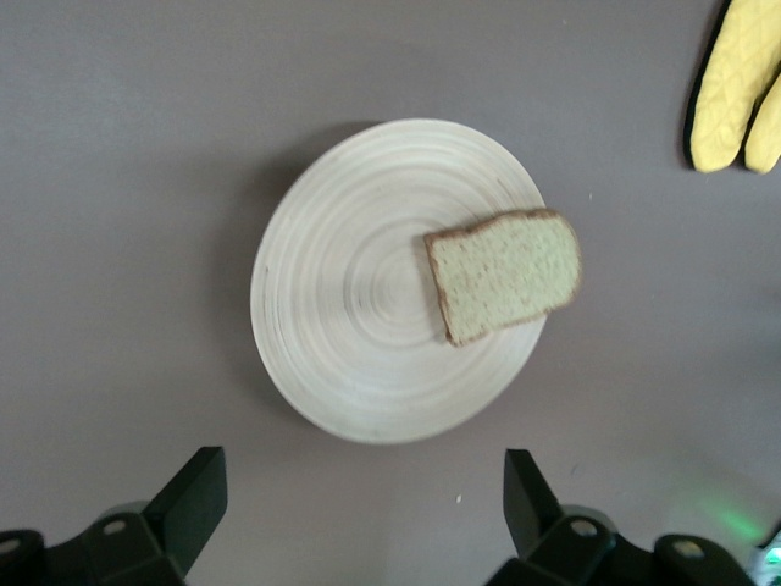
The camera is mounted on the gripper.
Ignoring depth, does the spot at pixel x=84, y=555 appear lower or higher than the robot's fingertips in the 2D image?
lower
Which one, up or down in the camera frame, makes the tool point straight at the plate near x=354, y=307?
up
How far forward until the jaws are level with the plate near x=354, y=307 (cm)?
28.5 cm
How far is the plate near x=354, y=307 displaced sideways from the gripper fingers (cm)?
left by 2.8 cm
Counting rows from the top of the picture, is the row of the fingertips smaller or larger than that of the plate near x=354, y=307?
larger
